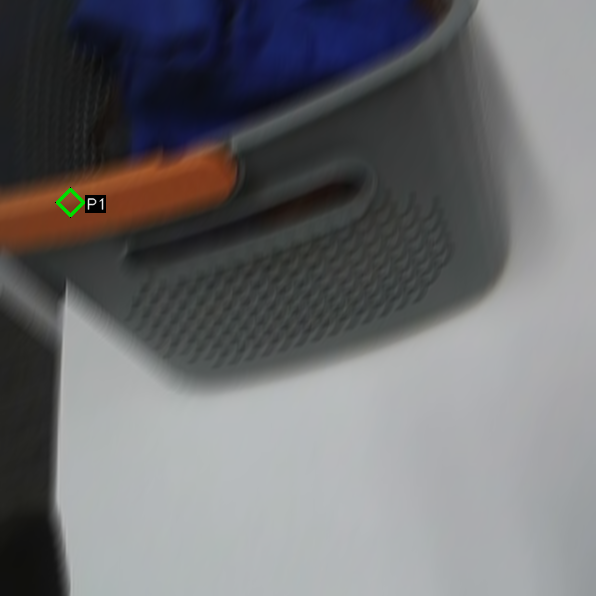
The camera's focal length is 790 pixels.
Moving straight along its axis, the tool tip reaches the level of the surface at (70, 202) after 23.0 centimeters.
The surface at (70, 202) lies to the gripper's left.
